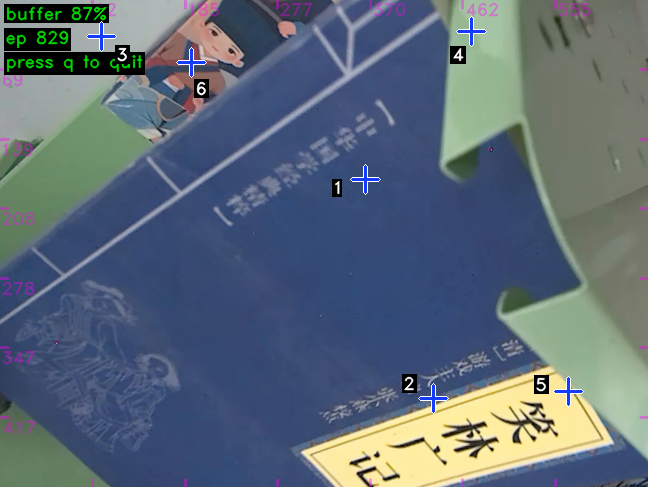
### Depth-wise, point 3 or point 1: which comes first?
point 1

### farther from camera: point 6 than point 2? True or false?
true

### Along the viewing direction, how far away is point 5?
13 cm

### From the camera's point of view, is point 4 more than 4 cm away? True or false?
true

